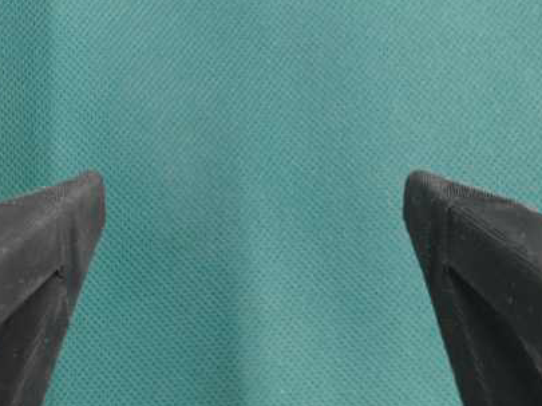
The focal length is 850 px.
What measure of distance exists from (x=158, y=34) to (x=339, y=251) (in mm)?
72

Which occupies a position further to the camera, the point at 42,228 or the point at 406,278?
the point at 406,278

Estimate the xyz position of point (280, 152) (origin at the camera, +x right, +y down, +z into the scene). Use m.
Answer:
(0.002, -0.013, 0.213)

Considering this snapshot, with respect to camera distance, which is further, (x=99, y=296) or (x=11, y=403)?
(x=99, y=296)

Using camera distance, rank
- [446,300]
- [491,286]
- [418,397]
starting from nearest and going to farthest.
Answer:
1. [491,286]
2. [446,300]
3. [418,397]

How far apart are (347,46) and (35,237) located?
11.3 cm

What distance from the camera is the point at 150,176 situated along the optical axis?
21.3cm

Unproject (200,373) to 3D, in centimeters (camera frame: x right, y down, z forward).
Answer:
(-1.7, 4.1, 20.9)

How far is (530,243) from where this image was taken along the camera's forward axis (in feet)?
0.390

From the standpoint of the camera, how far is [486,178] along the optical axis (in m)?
0.212

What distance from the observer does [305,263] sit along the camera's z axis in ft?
0.692

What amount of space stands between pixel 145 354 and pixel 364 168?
0.232ft

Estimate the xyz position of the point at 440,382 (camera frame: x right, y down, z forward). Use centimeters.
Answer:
(4.0, 4.3, 20.8)

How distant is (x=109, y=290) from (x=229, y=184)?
0.040 meters

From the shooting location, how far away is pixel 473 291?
0.142m

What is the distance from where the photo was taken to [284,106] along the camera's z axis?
0.703ft

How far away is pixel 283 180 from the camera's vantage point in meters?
0.213

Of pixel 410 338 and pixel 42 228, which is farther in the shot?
pixel 410 338

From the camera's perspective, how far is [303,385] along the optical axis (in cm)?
20.8

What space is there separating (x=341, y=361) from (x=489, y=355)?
0.078 metres

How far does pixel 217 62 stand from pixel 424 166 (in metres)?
0.058

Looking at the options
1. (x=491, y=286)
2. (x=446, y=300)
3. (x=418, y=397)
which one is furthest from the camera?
(x=418, y=397)

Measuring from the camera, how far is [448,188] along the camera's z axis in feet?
0.490
